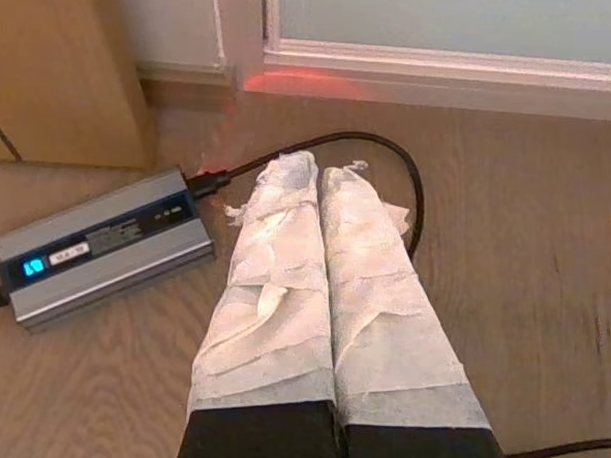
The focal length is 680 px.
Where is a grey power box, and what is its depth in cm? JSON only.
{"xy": [128, 237], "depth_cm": 73.0}
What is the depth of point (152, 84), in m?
0.832
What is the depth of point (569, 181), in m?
0.797
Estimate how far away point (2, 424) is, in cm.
70.0
